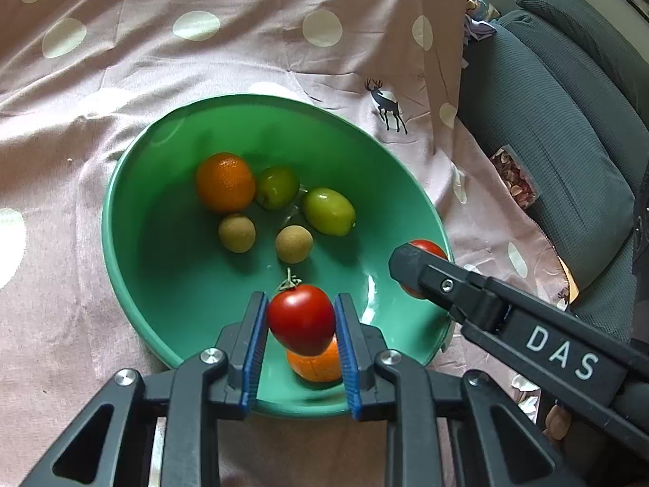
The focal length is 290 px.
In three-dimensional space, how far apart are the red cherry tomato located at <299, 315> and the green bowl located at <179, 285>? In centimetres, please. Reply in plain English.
Straight line: 10.1 cm.
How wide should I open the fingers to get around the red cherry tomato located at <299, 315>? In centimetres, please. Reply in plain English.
2.6 cm
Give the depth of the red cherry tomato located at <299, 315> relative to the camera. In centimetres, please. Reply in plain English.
The depth is 10.7 cm.
